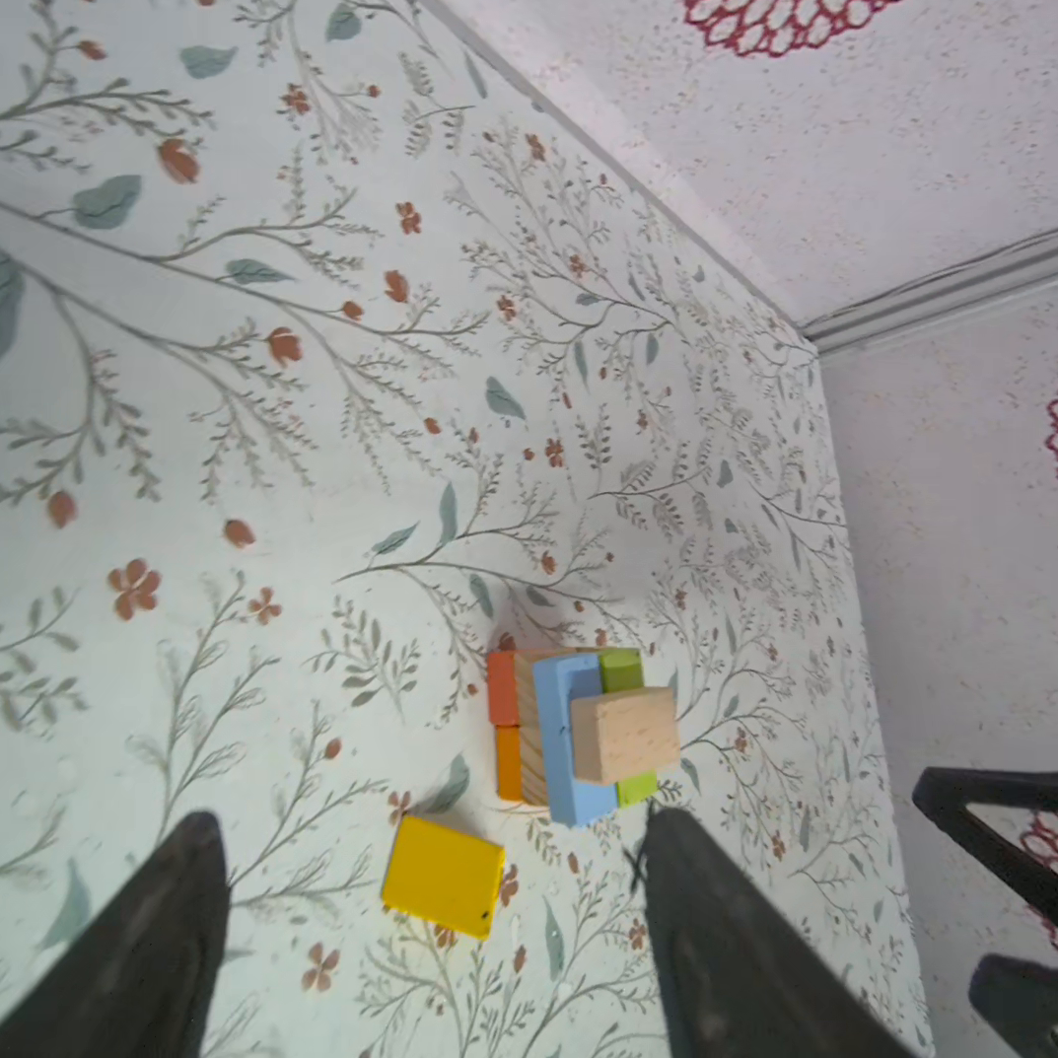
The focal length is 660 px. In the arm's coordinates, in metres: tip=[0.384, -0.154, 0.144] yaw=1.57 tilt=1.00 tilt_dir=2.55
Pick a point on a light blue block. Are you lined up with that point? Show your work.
Light blue block: pixel (568, 679)
Where the gripper would land if lowered vertically: (117, 775)
Gap right in the picture ≈ 0.161 m
Gap up in the picture ≈ 0.026 m
Picture right, in the arm's axes = (cos(yaw), sin(yaw)) = (cos(1.57), sin(1.57)) = (0.001, 1.000)
Picture up, in the arm's axes = (-sin(yaw), cos(yaw)) = (-1.000, 0.001)
Move = gap right × picture right + gap up × picture up = 0.161 × (0.001, 1.000) + 0.026 × (-1.000, 0.001) = (-0.026, 0.161) m
Goal = tip + move = (0.384, -0.154) + (-0.026, 0.161) = (0.358, 0.007) m
Length of the move = √((-0.026)² + 0.161²) = 0.163 m
Lined up (within 0.02 m)? 0.163 ≥ 0.02, so no
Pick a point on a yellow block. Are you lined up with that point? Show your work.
Yellow block: pixel (443, 868)
Where the gripper would land if lowered vertically: (117, 775)
Gap right in the picture ≈ 0.117 m
Gap up in the picture ≈ -0.038 m
Picture right, in the arm's axes = (cos(yaw), sin(yaw)) = (cos(1.57), sin(1.57)) = (0.001, 1.000)
Picture up, in the arm's axes = (-sin(yaw), cos(yaw)) = (-1.000, 0.001)
Move = gap right × picture right + gap up × picture up = 0.117 × (0.001, 1.000) + (-0.038) × (-1.000, 0.001) = (0.038, 0.117) m
Goal = tip + move = (0.384, -0.154) + (0.038, 0.117) = (0.422, -0.037) m
Length of the move = √(0.038² + 0.117²) = 0.123 m
Lined up (within 0.02 m)? 0.123 ≥ 0.02, so no
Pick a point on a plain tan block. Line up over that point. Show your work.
Plain tan block: pixel (627, 740)
Where the gripper would land if lowered vertically: (117, 775)
Gap right in the picture ≈ 0.179 m
Gap up in the picture ≈ 0.003 m
Picture right, in the arm's axes = (cos(yaw), sin(yaw)) = (cos(1.57), sin(1.57)) = (0.001, 1.000)
Picture up, in the arm's axes = (-sin(yaw), cos(yaw)) = (-1.000, 0.001)
Move = gap right × picture right + gap up × picture up = 0.179 × (0.001, 1.000) + 0.003 × (-1.000, 0.001) = (-0.003, 0.179) m
Goal = tip + move = (0.384, -0.154) + (-0.003, 0.179) = (0.381, 0.025) m
Length of the move = √((-0.003)² + 0.179²) = 0.179 m
Lined up before moving (within 0.02 m)? 0.179 ≥ 0.02, so no
